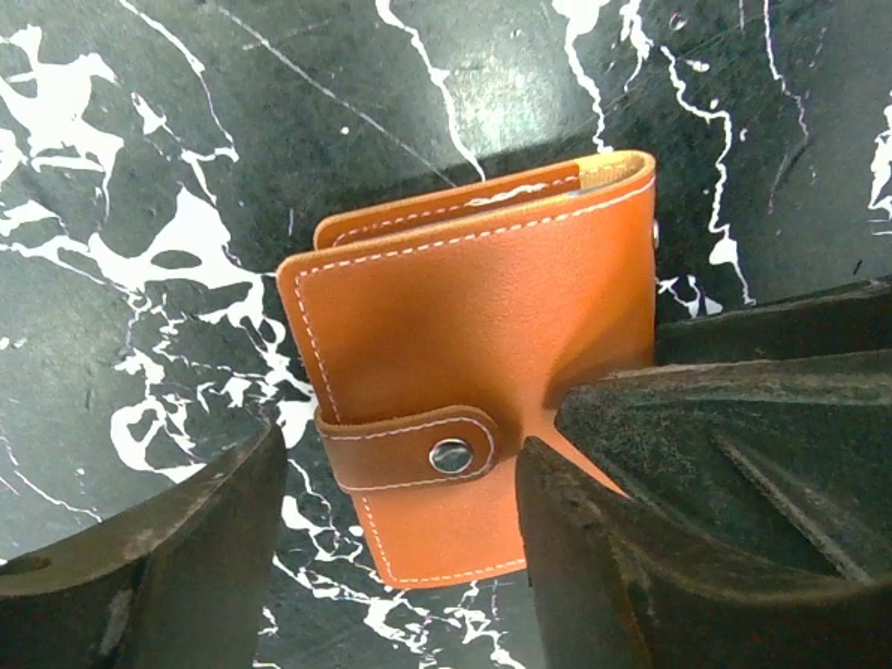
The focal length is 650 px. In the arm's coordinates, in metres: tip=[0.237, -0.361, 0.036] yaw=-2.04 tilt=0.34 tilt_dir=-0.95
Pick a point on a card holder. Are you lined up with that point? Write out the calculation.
Card holder: at (467, 295)
Spot straight below the gripper: (395, 442)
Error right in the image ≈ 0.015 m
Error up in the image ≈ 0.038 m
Image right, in the arm's axes = (cos(yaw), sin(yaw)) = (cos(-2.04), sin(-2.04)) = (-0.452, -0.892)
Image up, in the arm's axes = (-sin(yaw), cos(yaw)) = (0.892, -0.452)
Move = error right * image right + error up * image up = 0.015 * (-0.452, -0.892) + 0.038 * (0.892, -0.452) = (0.027, -0.031) m
New position = tip + move = (0.237, -0.361) + (0.027, -0.031) = (0.264, -0.392) m
Distance to move = sqrt(0.027^2 + (-0.031)^2) = 0.041 m
Lined up (within 0.02 m)? 0.041 >= 0.02, so no
